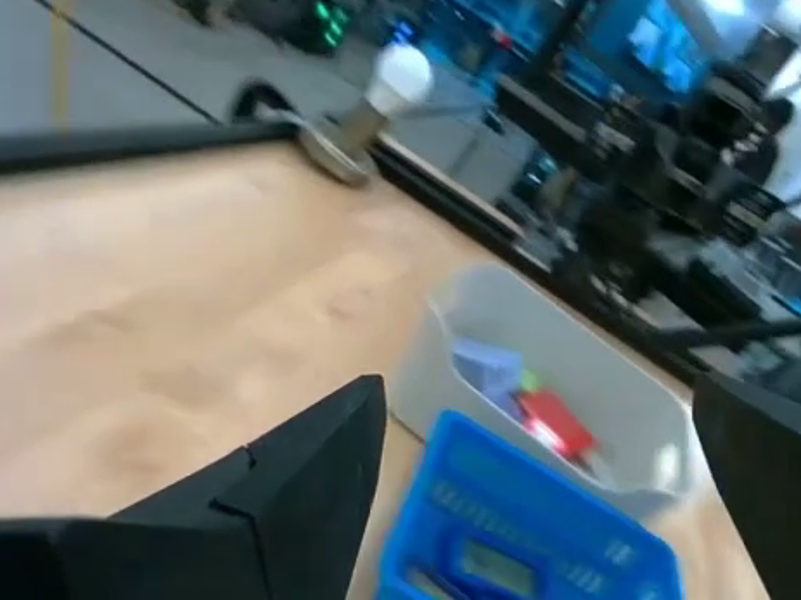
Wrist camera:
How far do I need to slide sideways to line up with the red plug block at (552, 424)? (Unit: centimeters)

Right 3.7 cm

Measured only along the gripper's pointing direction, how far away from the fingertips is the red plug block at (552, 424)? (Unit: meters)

0.246 m

